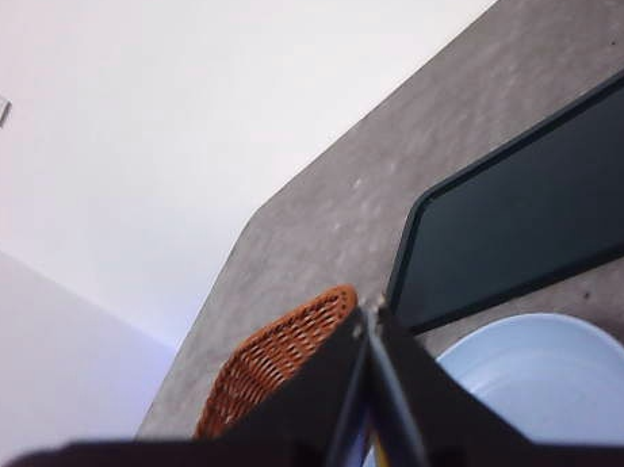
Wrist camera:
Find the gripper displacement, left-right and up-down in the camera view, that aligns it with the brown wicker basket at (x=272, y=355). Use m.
0.085 left, 0.246 down
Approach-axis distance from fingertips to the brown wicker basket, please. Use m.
0.349
